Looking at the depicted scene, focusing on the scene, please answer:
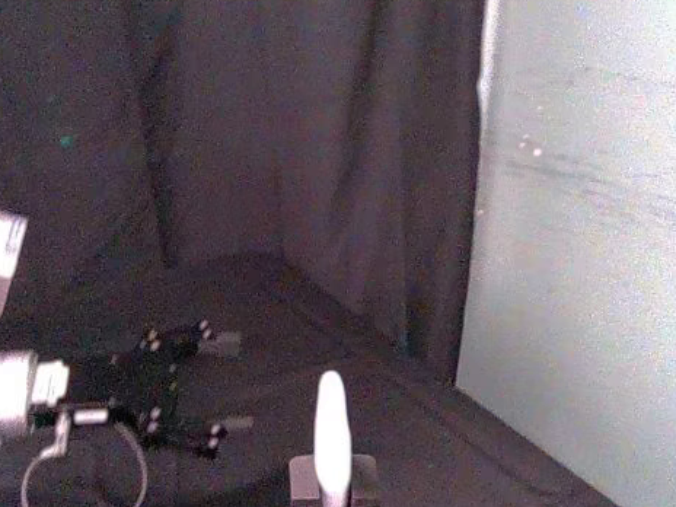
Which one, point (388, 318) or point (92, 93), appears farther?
point (388, 318)

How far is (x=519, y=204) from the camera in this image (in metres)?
0.876

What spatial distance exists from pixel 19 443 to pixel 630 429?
75.4 cm

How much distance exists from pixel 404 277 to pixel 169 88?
1.584 ft

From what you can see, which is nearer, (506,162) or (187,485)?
(187,485)

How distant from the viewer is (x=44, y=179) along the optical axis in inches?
29.56

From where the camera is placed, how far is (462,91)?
2.805ft

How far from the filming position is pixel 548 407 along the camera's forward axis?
2.998 ft

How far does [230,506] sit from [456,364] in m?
0.670

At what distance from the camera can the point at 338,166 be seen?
0.907 metres

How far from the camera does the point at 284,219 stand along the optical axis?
36.83 inches

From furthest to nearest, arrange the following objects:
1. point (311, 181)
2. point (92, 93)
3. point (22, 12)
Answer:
point (311, 181) > point (92, 93) > point (22, 12)

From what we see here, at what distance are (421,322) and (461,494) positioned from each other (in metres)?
0.534

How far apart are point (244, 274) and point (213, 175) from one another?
0.158m

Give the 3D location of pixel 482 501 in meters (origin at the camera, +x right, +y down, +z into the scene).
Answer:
(0.117, 0.201, 0.470)

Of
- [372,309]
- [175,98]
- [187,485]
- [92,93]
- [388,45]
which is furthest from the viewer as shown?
[372,309]

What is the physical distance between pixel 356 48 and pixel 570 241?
0.406 metres

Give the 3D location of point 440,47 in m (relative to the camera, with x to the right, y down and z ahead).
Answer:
(0.146, -0.296, 0.838)

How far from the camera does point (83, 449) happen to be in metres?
0.501

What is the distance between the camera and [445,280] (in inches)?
37.70

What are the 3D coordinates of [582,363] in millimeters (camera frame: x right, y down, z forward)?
(348, 158, 846)

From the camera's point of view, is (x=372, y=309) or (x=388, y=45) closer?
(x=388, y=45)

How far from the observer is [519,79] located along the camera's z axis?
83.0 cm
